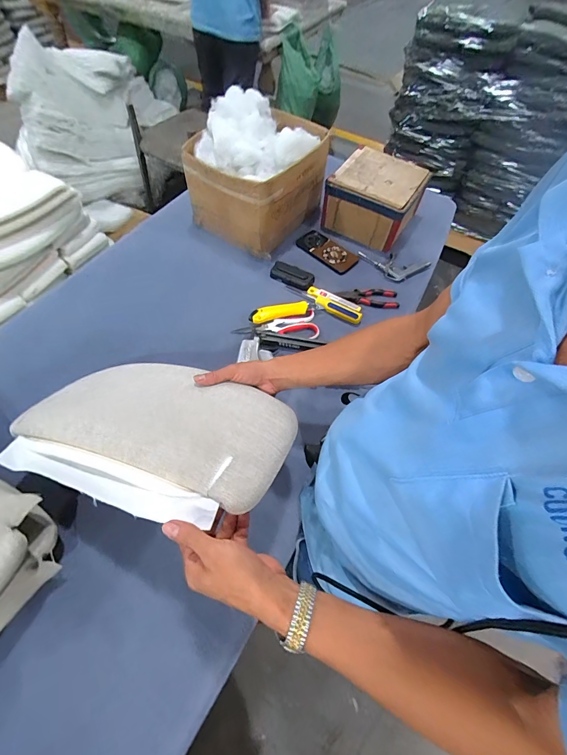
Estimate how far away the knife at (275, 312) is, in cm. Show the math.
Edge pixels: (249, 318), (308, 305)
Real size across the line of sight ≈ 14.0 cm
Size in pixels = √((308 - 249)² + (318 - 305)²) = 60 px
Focal length ≈ 330 px
Distance = focal length × real size / size in pixels = 330 × 14.0 / 60 = 77.0 cm
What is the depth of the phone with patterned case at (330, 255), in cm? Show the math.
Edge pixels: (301, 236), (352, 267)
Real size across the line of sight ≈ 16.0 cm
Size in pixels = √((352 - 301)² + (267 - 236)²) = 60 px
Distance = focal length × real size / size in pixels = 330 × 16.0 / 60 = 88.0 cm
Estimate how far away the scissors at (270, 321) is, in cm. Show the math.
Edge pixels: (233, 330), (318, 333)
Real size across the line of sight ≈ 19.0 cm
Size in pixels = √((318 - 233)² + (333 - 330)²) = 85 px
Distance = focal length × real size / size in pixels = 330 × 19.0 / 85 = 73.8 cm
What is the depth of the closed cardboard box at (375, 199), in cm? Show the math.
Edge pixels: (387, 153), (351, 241)
Real size across the line of sight ≈ 25.6 cm
Size in pixels = √((387 - 351)² + (241 - 153)²) = 95 px
Distance = focal length × real size / size in pixels = 330 × 25.6 / 95 = 88.9 cm
